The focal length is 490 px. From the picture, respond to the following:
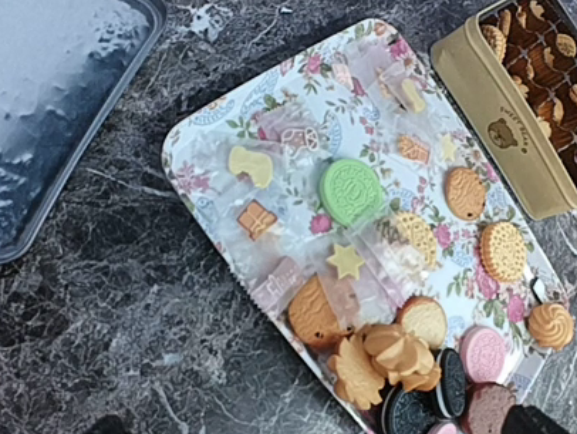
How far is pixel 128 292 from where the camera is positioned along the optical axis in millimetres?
241

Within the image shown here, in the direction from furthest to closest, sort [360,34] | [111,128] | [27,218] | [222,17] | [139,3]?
[360,34], [222,17], [139,3], [111,128], [27,218]

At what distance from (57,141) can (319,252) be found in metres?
0.160

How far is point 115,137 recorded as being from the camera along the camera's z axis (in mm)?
254

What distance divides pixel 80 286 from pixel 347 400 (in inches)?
5.96

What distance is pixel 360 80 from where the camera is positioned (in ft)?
1.087

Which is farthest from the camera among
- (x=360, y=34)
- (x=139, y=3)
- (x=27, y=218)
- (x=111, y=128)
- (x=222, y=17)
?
(x=360, y=34)

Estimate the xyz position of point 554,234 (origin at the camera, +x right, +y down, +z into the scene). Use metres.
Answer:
(0.244, 0.019, 0.402)

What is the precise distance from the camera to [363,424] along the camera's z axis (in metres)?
0.262

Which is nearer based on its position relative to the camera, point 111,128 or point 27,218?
point 27,218

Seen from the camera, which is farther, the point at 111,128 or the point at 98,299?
the point at 111,128

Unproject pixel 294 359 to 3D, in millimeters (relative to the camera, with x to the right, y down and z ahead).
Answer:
(3, 81, 272)

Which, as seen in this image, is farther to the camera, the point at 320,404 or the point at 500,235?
the point at 500,235

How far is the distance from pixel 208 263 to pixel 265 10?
178mm

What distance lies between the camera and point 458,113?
1.239ft

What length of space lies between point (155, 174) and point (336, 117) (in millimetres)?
126

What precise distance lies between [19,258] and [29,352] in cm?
4.7

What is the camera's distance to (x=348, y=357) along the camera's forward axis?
0.257 m

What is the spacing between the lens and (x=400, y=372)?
0.835ft

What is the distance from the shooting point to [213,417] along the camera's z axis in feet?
0.801

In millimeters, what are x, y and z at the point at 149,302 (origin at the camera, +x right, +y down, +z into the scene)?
(-72, 45, 244)

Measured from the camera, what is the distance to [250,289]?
25.6 centimetres

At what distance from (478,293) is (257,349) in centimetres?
17.3
